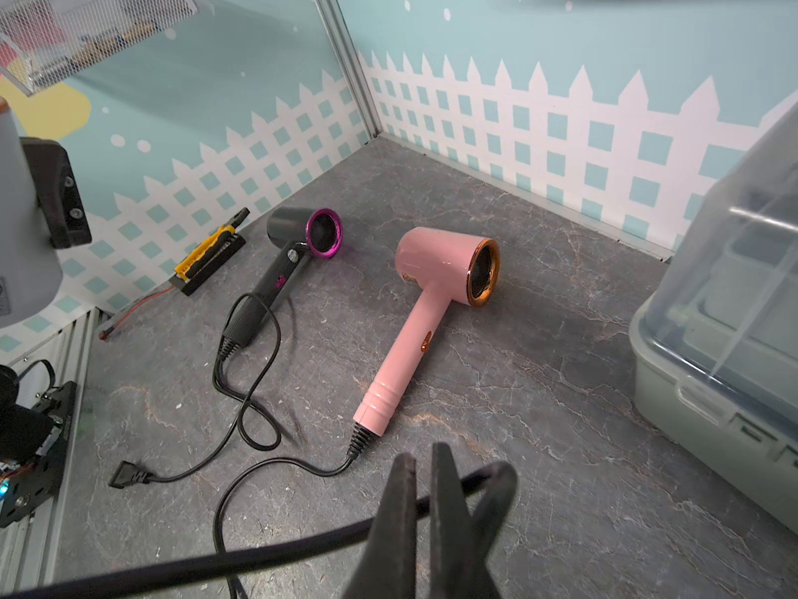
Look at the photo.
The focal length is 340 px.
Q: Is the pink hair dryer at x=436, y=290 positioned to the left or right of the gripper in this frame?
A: right
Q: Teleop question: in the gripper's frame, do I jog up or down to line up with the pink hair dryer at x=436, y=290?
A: down
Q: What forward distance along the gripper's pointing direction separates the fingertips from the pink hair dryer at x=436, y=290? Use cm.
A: 28.0 centimeters
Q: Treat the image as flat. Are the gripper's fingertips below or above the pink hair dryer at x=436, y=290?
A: below
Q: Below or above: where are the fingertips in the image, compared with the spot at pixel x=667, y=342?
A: below
